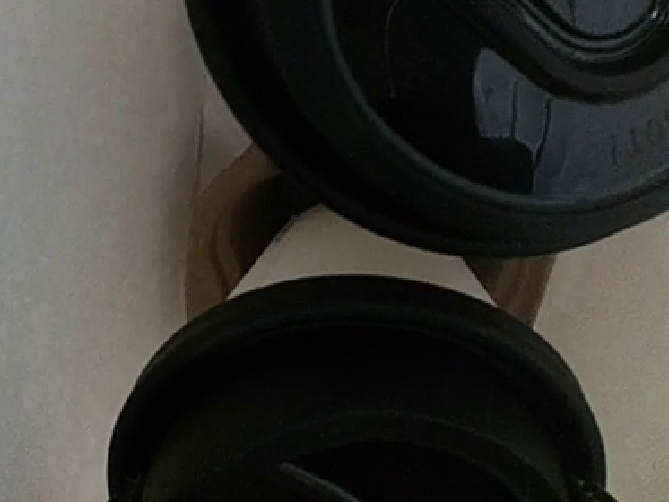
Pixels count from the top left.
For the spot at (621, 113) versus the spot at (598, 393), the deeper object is the spot at (598, 393).
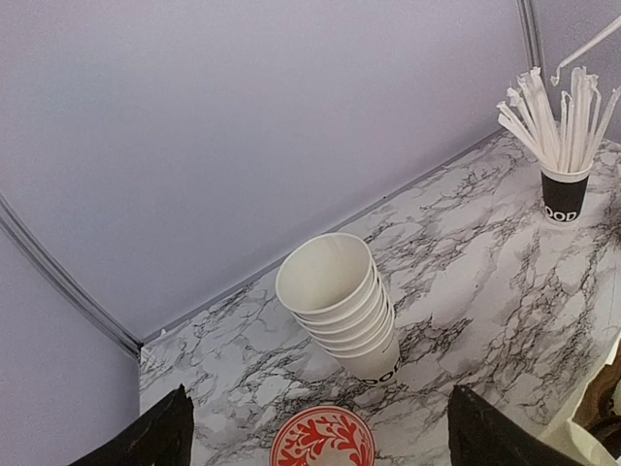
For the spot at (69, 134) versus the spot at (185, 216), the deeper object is the spot at (185, 216).
